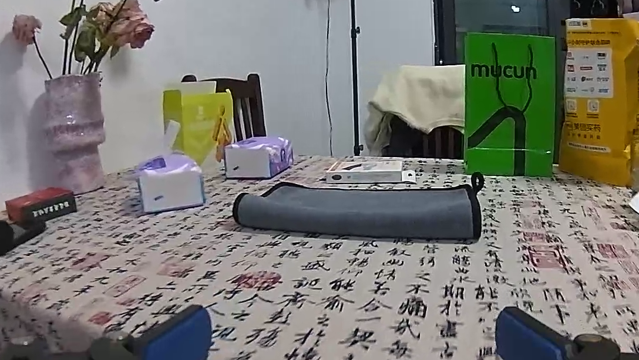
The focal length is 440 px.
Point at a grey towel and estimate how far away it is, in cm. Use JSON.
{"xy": [390, 213], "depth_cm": 47.5}
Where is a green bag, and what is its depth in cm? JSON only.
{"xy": [508, 70], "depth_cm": 73.7}
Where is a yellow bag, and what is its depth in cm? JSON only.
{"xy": [609, 89], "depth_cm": 66.5}
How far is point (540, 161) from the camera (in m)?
0.767
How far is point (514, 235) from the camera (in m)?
0.475
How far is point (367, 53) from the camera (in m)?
2.128
